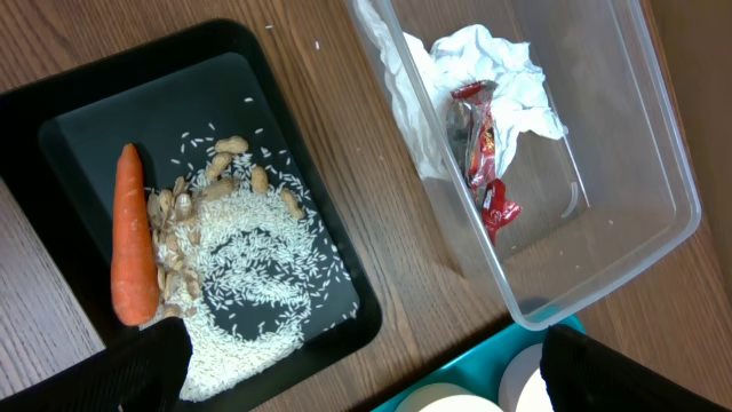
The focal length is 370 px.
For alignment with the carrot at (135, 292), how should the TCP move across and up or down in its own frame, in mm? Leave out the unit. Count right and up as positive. -169, -102
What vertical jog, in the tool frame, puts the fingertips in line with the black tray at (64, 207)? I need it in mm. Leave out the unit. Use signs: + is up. -49
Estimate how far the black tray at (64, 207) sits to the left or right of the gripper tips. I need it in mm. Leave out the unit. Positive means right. -227
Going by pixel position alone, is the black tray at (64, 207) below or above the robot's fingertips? above
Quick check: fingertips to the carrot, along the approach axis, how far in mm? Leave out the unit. 143
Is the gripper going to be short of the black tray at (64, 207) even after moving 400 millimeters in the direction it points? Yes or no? no
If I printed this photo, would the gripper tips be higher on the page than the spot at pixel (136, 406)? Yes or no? yes
